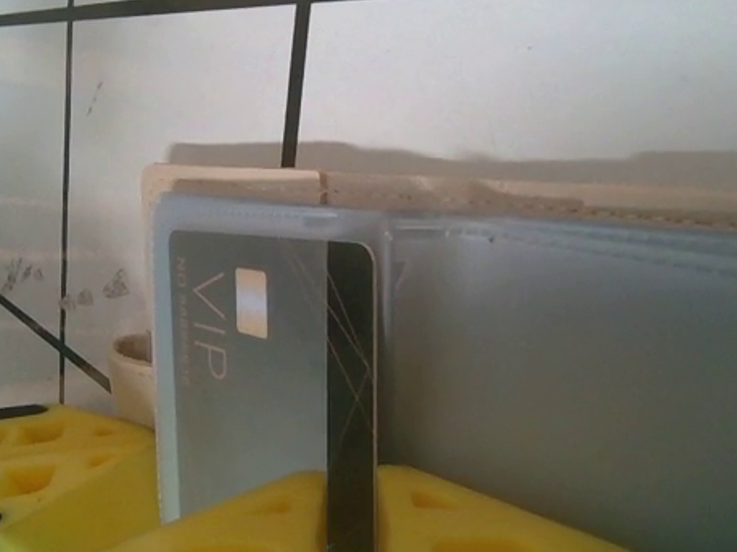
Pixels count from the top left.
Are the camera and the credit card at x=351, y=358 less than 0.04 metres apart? no
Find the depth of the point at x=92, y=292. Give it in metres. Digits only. 0.178
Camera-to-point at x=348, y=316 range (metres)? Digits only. 0.090
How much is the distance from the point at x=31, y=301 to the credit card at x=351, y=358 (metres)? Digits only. 0.164
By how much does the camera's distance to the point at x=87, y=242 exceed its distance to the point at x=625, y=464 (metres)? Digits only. 0.107
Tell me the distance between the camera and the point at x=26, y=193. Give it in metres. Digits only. 0.206
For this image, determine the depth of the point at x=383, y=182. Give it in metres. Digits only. 0.101
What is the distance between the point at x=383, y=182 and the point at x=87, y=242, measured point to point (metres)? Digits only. 0.112
